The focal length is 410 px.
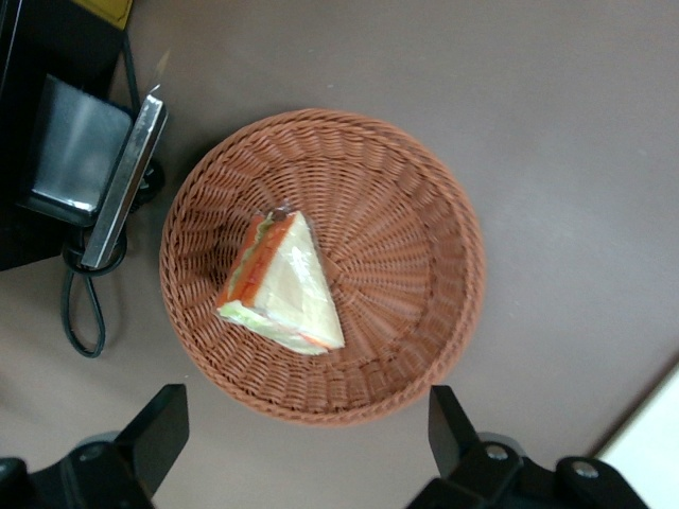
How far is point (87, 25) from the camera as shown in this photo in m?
0.33

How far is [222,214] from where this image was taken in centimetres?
40.0

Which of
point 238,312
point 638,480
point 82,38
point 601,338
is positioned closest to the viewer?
point 238,312

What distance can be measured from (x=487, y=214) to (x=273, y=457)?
359 mm

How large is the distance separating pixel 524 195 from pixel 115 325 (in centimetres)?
44.7

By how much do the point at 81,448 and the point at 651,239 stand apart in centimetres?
48.2

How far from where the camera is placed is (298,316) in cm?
33.7

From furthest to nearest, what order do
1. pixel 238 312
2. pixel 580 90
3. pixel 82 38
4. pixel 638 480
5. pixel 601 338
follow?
pixel 638 480 → pixel 601 338 → pixel 580 90 → pixel 82 38 → pixel 238 312

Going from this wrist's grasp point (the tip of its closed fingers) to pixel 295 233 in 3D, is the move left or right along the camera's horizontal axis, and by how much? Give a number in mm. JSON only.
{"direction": "left", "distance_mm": 28}

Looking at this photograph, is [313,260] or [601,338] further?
[601,338]

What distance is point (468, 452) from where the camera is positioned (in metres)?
0.11

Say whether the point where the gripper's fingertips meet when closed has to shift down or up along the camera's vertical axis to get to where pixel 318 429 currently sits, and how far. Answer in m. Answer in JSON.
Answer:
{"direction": "down", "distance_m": 0.139}

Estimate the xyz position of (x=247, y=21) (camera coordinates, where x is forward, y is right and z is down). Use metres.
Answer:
(0.375, -0.087, -0.219)

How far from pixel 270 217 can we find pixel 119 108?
15.6 cm

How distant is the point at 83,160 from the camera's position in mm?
357

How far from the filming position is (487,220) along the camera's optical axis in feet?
1.33

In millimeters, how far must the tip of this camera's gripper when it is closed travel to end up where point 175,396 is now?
52

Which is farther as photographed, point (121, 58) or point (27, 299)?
point (27, 299)

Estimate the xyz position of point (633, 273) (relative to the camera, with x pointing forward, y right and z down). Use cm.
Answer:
(41.1, 29.3, 1.3)

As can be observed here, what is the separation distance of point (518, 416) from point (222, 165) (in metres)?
0.40

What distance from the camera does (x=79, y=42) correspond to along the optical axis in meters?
0.33

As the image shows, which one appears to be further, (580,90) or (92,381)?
(92,381)

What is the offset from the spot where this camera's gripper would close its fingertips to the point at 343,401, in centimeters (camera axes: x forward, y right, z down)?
(24.1, 1.3, 8.7)

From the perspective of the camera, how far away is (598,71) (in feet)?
1.22

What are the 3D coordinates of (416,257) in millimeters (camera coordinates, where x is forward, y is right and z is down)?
(400, 72, -3)

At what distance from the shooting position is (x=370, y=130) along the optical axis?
338 millimetres

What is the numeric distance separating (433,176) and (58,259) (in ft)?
1.29
